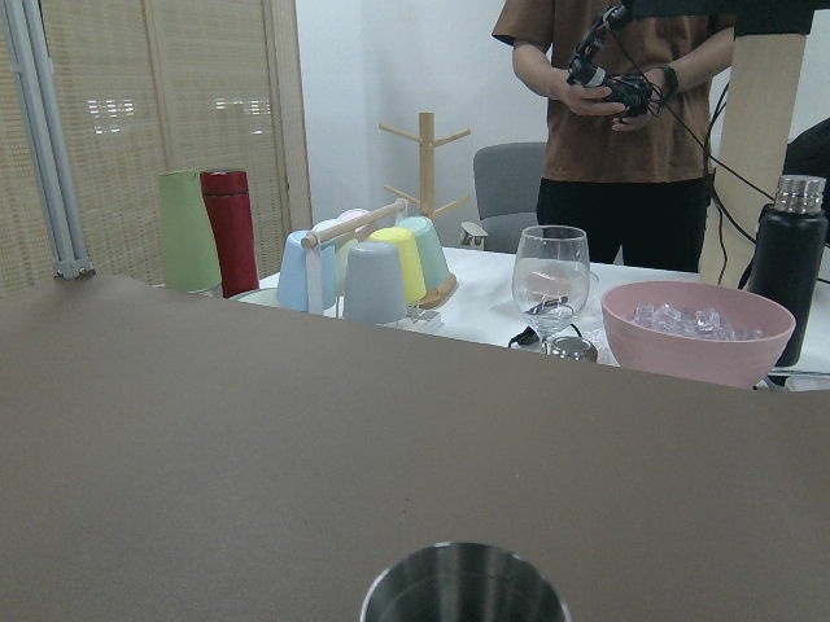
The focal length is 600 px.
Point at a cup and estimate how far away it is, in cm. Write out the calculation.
Position in the image: (372, 301)
Edges: (345, 280), (402, 284)
Size in pixels = √((402 − 345)² + (284 − 280)²) = 57 px
Real size ≈ 6.5 cm
Distance from the camera = focal length × real size ÷ size in pixels = 600 × 6.5 ÷ 57 = 68.4 cm
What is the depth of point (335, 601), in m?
0.29
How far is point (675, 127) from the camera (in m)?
1.29
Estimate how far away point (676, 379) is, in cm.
49.5
